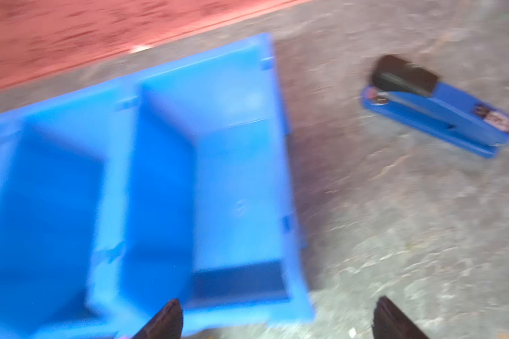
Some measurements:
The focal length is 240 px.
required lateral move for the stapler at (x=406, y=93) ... right
